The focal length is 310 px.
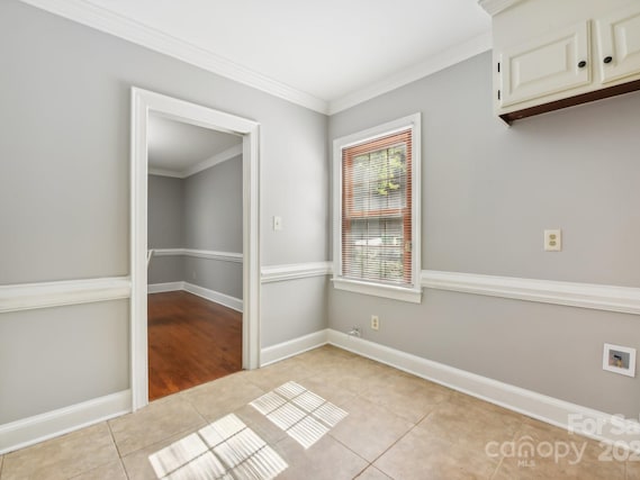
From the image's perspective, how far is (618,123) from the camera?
1643 millimetres

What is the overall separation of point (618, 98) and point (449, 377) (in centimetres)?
203

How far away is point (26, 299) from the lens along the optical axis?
1.72 m

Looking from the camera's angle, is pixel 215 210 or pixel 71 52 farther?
pixel 215 210

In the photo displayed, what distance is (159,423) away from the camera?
1928mm

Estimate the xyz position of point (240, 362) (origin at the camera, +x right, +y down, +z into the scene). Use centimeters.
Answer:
(-74, 115, 289)

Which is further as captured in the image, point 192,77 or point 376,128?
point 376,128

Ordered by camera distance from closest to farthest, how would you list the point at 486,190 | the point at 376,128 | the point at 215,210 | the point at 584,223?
the point at 584,223, the point at 486,190, the point at 376,128, the point at 215,210

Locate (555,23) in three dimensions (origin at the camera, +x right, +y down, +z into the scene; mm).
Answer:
(1239, -1143, 1604)

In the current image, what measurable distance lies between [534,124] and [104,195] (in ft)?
9.03

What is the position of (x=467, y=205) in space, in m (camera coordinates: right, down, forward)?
(1.08, -0.25, 2.24)

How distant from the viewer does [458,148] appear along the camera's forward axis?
227 cm

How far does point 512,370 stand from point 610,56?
1843mm

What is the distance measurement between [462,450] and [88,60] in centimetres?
314

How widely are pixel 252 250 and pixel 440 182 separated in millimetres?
1645

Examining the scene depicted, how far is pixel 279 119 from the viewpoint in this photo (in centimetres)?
287

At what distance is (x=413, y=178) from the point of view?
2531 mm

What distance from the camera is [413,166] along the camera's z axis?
253 centimetres

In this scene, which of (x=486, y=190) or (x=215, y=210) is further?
(x=215, y=210)

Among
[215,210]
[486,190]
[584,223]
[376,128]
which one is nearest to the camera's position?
[584,223]

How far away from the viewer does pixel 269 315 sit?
2803 mm

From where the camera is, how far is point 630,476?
146 cm

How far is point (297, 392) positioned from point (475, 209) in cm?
187
